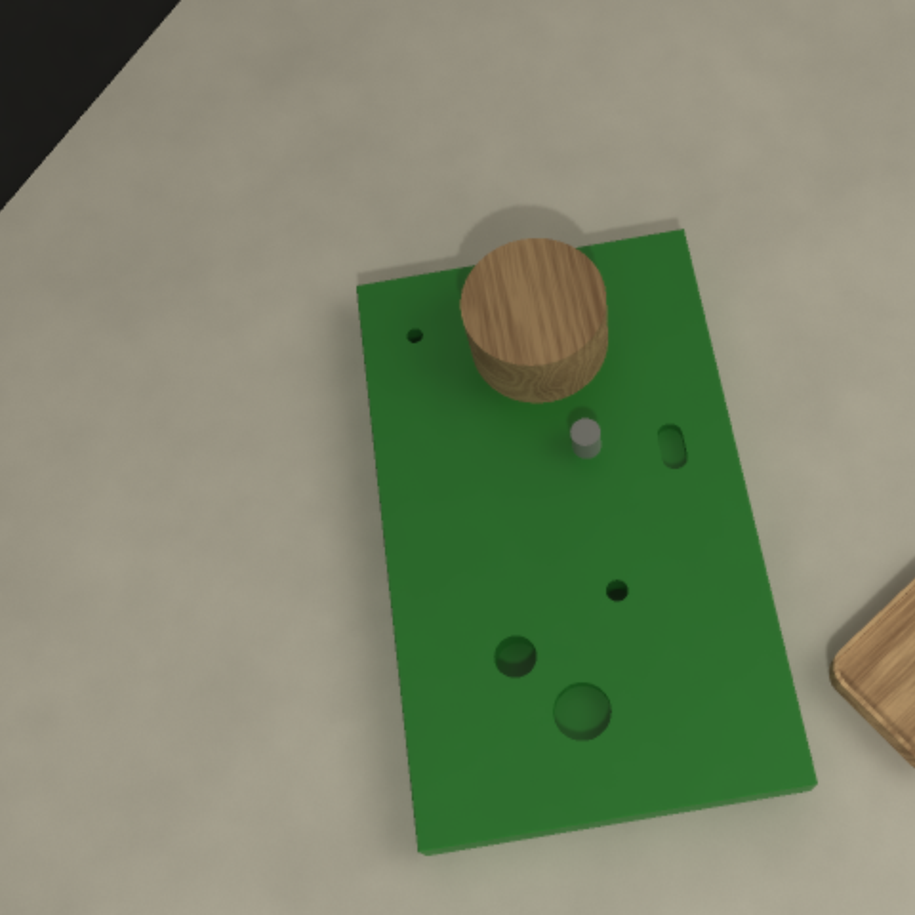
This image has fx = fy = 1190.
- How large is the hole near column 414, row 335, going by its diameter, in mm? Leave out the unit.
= 6
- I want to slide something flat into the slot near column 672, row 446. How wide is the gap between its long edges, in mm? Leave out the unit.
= 9
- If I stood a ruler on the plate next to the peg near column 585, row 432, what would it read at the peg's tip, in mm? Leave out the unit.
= 12
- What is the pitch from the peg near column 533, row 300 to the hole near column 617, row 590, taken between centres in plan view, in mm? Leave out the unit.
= 103
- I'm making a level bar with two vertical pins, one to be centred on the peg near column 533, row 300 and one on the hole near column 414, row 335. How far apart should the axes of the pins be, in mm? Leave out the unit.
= 49
